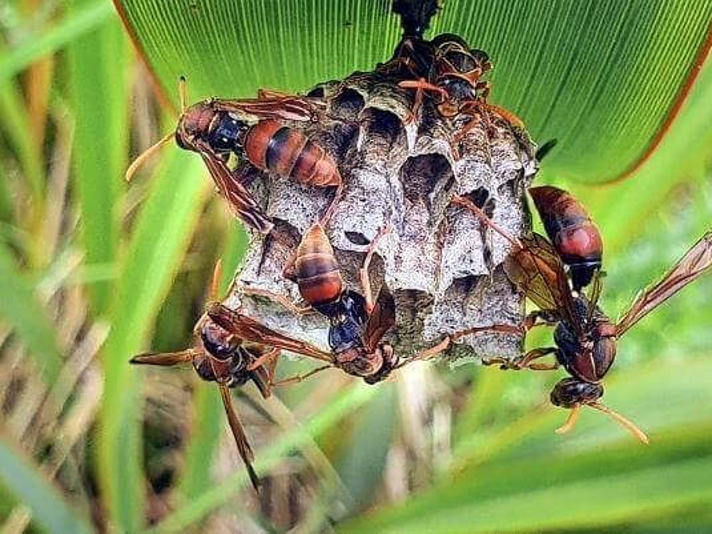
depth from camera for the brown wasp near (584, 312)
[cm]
12.5 centimetres

